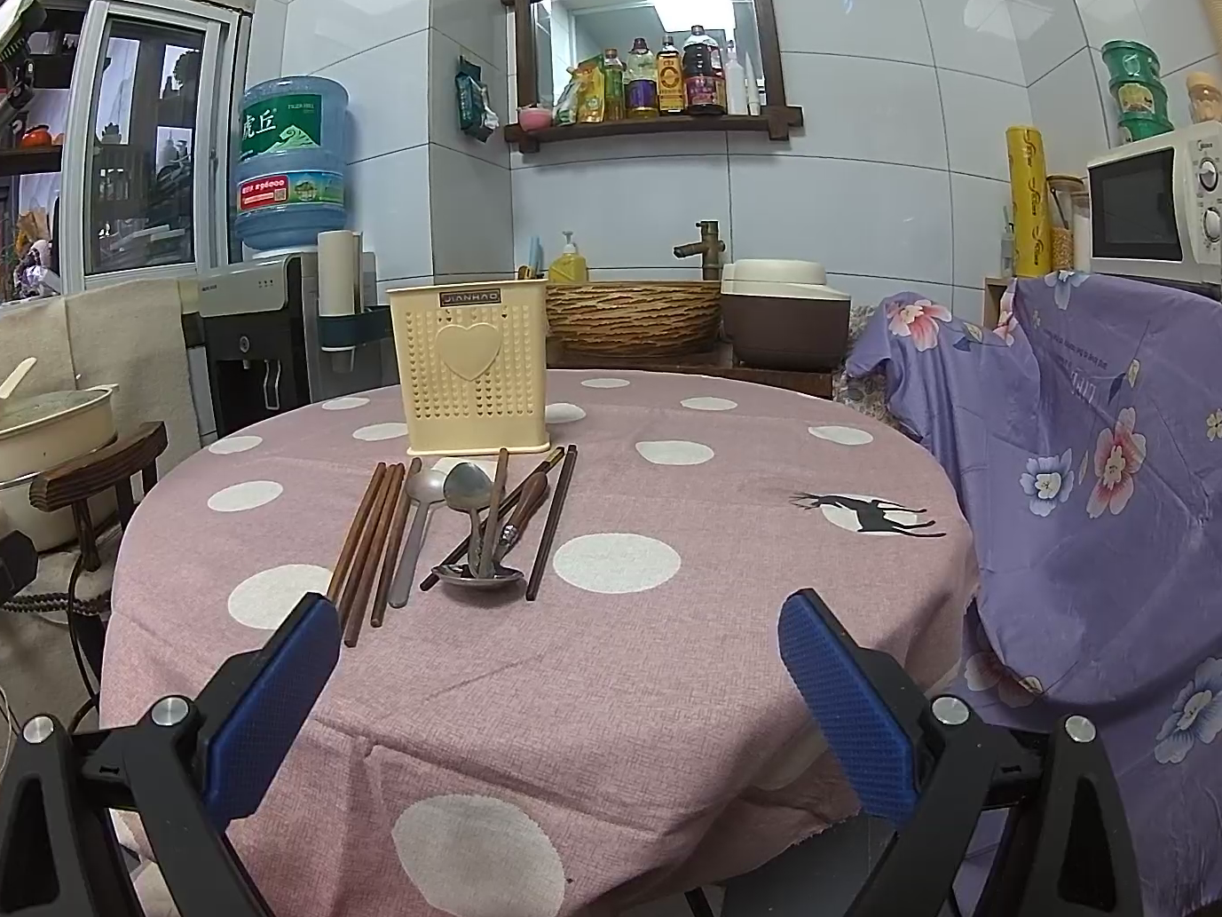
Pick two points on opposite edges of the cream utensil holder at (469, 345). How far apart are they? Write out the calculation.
True size ~ 13.0 cm
Opposite edges: (399, 371), (545, 365)
Apparent size = sqrt((545 - 399)**2 + (371 - 365)**2) = 146 px
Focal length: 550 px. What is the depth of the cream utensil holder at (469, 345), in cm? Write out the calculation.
Depth = focal length * true size / apparent size = 550 * 13.0 / 146 = 49.0 cm
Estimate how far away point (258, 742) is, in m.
0.068
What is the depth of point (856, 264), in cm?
115.0
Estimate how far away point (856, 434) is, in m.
0.505
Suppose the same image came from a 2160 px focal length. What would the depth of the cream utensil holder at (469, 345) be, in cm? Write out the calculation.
Depth = focal length * true size / apparent size = 2160 * 13.0 / 146 = 192.3 cm
